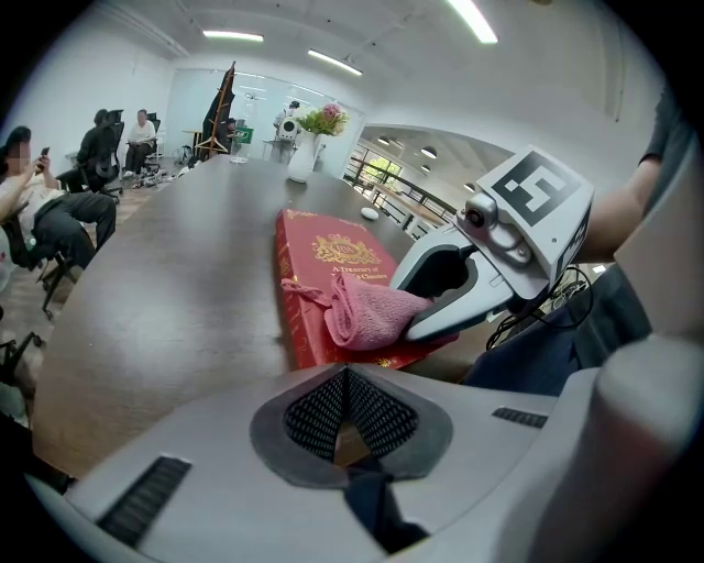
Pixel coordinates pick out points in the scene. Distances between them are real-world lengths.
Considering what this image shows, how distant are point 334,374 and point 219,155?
1093mm

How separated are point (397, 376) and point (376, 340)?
0.102 ft

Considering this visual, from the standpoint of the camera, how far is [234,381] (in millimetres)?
106

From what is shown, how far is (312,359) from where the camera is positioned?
4.47 inches

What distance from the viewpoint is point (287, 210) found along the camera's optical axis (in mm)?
256

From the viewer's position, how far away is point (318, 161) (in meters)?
3.974

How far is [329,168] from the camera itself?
13.425 feet

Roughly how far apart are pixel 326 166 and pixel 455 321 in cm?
513.2

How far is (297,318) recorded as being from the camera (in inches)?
5.47

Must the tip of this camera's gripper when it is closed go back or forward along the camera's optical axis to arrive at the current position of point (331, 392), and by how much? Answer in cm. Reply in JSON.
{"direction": "back", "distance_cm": 2.4}

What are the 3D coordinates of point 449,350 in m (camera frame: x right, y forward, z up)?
(0.165, 0.231, -0.113)

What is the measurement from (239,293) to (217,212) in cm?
21.5

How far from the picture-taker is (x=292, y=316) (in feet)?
0.484

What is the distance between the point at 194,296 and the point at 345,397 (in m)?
0.178

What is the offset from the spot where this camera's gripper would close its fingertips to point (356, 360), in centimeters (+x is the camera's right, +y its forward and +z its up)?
(0.0, 1.2, -0.9)

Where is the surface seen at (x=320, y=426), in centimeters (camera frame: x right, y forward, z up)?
(-1.4, 7.3, -8.0)

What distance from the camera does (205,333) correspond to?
0.120 meters

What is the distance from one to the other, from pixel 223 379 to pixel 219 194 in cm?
41.4

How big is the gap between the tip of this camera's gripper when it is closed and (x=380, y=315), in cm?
3.3

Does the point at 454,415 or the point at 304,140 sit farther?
the point at 304,140

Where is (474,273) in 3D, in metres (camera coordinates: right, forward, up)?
(0.106, 0.118, 0.006)

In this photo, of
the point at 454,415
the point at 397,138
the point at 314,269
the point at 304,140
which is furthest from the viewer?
the point at 397,138

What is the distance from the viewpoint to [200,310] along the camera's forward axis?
0.132 meters

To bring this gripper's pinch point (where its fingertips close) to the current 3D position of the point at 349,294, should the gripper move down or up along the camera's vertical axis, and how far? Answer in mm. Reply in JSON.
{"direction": "up", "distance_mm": 43}

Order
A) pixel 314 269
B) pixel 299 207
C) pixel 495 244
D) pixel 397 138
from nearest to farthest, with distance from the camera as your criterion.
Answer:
1. pixel 495 244
2. pixel 314 269
3. pixel 299 207
4. pixel 397 138

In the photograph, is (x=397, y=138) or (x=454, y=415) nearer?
(x=454, y=415)

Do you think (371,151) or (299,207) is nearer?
(299,207)
